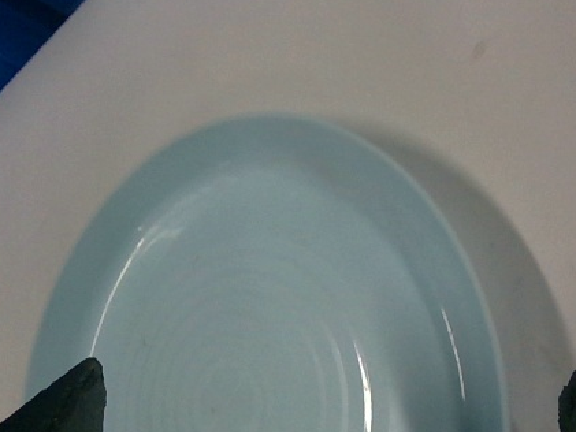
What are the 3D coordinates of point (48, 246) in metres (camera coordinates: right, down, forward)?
(-0.120, 0.016, 0.272)

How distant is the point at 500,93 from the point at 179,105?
13.5 cm

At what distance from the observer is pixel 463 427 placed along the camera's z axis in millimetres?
133

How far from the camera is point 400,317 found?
15.1cm

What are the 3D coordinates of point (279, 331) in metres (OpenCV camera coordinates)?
(-0.003, 0.037, 0.174)

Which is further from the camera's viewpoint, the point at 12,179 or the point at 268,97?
the point at 12,179

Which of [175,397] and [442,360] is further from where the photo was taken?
[175,397]

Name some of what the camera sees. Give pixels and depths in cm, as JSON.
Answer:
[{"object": "tray", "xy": [257, 352], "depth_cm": 17.7}]

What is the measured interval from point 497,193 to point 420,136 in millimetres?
30

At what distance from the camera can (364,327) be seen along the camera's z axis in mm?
157

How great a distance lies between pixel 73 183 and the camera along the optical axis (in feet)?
0.900

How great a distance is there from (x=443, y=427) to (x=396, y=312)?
3.3cm

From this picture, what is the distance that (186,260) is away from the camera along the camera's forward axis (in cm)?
20.7

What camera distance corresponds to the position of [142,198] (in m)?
0.217

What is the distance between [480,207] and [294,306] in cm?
6.4

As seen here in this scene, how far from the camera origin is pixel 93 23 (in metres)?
0.308

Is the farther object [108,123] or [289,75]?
[108,123]

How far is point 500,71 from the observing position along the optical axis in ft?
0.524
